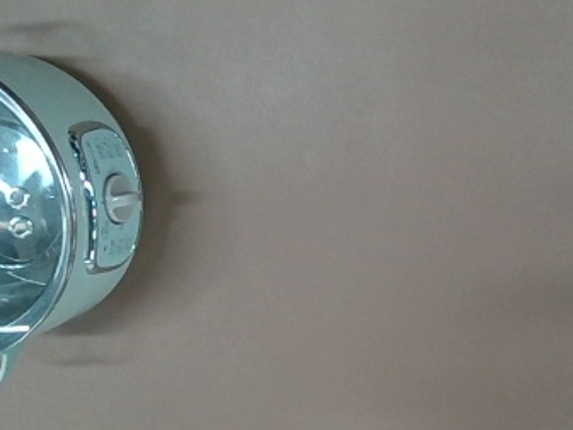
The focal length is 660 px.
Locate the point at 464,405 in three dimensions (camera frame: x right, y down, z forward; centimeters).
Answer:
(17.1, 18.3, 60.9)

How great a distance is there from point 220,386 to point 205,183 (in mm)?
201

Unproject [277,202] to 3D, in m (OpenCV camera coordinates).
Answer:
(-0.007, -0.011, 0.621)

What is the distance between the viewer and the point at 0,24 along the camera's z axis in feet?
2.139

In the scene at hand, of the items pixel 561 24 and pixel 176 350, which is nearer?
pixel 561 24

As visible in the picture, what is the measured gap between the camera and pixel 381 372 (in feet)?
2.044

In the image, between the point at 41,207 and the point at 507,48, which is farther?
the point at 41,207

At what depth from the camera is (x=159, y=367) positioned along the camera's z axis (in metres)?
0.673

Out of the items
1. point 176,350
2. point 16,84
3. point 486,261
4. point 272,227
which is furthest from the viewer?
point 176,350

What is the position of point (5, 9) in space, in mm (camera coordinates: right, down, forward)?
(-248, -182, 649)

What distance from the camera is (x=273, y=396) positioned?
651 millimetres

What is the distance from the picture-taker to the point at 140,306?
66.7 centimetres

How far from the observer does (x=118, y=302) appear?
26.44 inches

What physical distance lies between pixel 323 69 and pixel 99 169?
0.206m

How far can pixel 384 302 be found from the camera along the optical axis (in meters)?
0.612

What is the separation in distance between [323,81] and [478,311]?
25.2 cm

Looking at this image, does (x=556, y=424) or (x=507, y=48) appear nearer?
(x=507, y=48)

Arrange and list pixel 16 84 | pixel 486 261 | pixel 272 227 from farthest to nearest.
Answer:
pixel 272 227
pixel 486 261
pixel 16 84

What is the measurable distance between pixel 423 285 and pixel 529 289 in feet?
0.319

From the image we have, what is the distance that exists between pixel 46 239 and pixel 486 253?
1.261 feet

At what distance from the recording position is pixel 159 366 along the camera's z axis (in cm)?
67.3

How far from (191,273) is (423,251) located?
0.223 m

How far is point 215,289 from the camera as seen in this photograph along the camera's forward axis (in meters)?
0.647
